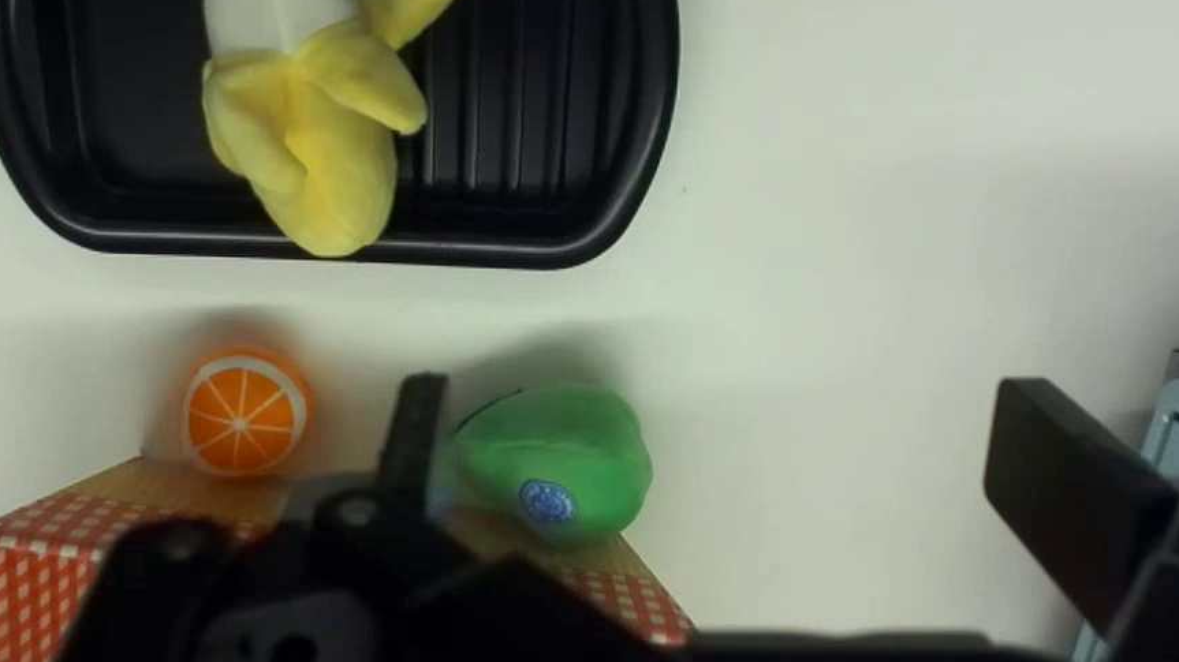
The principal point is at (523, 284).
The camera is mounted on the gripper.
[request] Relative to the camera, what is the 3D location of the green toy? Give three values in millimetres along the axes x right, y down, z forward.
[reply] (11, 69, 390)
